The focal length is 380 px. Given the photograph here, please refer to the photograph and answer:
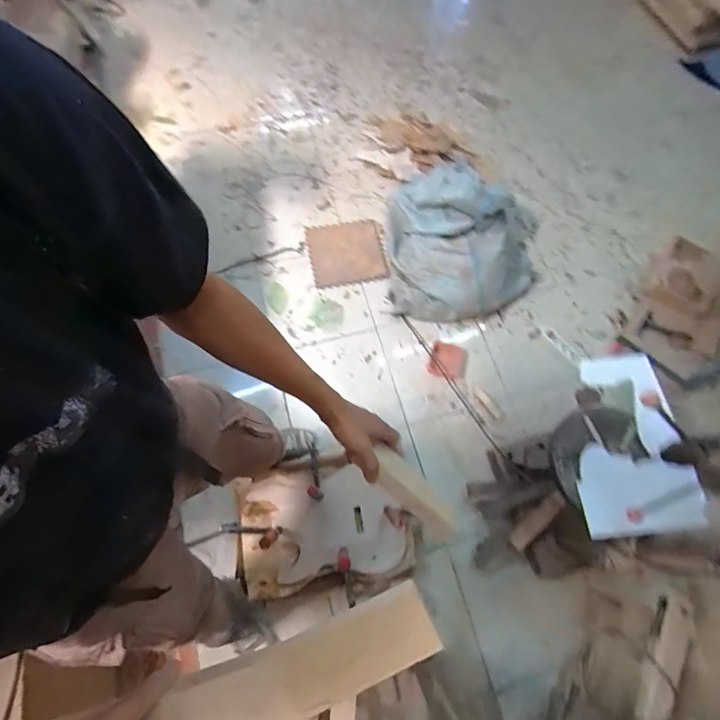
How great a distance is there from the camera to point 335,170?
1.70 meters

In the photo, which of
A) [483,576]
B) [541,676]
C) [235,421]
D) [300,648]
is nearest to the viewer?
[300,648]

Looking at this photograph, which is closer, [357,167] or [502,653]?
[502,653]

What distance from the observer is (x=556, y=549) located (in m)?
1.14

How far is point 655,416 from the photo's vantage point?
0.87 metres

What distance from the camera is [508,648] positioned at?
113.8cm

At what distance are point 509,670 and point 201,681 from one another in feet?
3.68

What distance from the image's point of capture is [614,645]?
38.66 inches

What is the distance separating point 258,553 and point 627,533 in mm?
921

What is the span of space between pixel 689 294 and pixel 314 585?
5.410ft

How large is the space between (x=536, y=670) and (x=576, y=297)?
4.496ft

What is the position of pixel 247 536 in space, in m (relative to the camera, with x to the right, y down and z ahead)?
(-0.323, 0.506, 1.086)

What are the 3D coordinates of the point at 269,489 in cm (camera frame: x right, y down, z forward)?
(-27.5, 39.4, 115.3)

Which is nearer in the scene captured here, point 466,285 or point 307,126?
point 466,285

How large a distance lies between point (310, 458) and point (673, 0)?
273.5cm

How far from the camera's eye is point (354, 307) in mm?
1516

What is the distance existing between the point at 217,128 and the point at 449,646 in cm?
213.8

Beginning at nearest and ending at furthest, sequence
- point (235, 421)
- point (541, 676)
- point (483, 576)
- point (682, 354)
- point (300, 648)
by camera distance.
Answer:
point (300, 648) < point (235, 421) < point (541, 676) < point (483, 576) < point (682, 354)

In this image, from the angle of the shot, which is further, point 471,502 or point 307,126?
point 307,126

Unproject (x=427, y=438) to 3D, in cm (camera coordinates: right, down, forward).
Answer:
(24.2, 28.1, 135.8)

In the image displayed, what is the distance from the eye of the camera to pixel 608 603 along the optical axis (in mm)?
1031

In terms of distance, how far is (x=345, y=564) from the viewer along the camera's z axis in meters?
0.98

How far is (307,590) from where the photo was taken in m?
1.05
